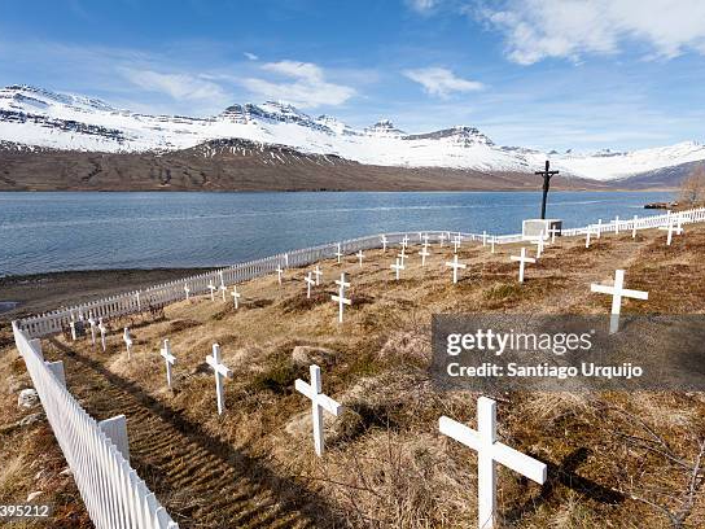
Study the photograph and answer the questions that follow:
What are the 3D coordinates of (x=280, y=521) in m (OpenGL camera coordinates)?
(-0.74, -2.64, -4.42)

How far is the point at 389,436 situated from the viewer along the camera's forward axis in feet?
16.2

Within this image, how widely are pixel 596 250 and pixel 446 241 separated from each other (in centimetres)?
1822

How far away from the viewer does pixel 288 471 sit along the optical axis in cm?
524

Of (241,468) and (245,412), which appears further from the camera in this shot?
(245,412)

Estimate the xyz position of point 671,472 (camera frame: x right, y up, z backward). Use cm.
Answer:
(290, -189, -385)

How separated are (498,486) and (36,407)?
8.57 m

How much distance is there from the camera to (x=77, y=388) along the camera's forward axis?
9889mm

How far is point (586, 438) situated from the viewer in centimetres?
450

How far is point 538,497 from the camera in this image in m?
3.91

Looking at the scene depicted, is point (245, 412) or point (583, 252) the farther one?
point (583, 252)

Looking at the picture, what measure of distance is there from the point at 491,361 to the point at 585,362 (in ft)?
4.38

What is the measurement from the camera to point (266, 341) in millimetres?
10955

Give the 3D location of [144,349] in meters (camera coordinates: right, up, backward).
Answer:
(-6.03, -2.47, -12.60)

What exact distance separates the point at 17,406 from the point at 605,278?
46.3ft

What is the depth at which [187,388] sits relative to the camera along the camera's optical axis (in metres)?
8.43

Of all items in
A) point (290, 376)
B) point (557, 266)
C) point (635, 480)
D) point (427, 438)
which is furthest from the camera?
point (557, 266)

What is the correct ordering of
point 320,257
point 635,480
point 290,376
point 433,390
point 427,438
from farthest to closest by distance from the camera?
point 320,257 → point 290,376 → point 433,390 → point 427,438 → point 635,480

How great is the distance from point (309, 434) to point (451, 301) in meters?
6.62

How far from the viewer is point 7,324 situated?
20.9 meters

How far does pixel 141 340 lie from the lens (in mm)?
13859

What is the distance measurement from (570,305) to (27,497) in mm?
9543
